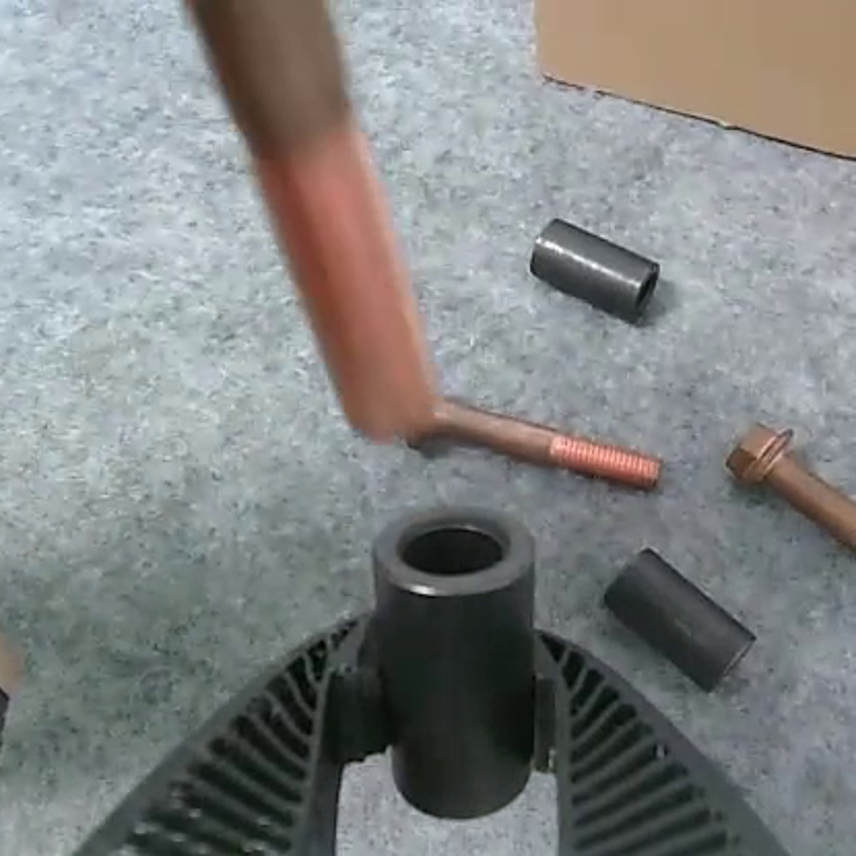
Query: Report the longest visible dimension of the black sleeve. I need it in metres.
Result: 0.04 m
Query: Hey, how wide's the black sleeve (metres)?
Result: 0.02 m
